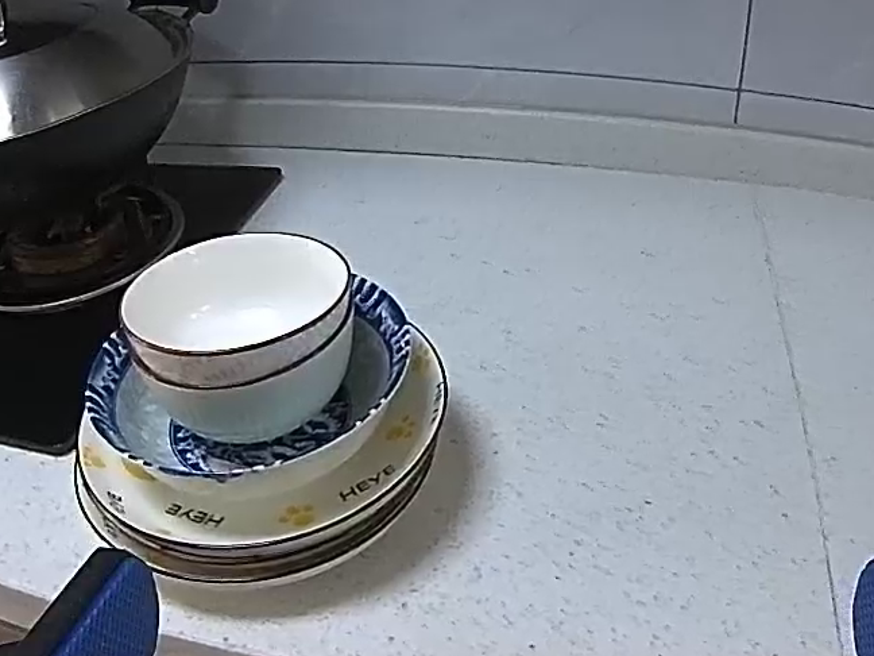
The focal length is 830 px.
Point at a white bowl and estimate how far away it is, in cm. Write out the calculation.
Pixel: (285, 400)
Endpoints: (161, 405), (348, 361)
Size in pixels = √((348 − 161)² + (405 − 361)²) = 192 px
True size ≈ 9.6 cm
Depth = focal length × true size / size in pixels = 830 × 9.6 / 192 = 41.5 cm
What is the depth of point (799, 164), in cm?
78.3
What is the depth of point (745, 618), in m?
0.39
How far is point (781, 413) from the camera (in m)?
0.52
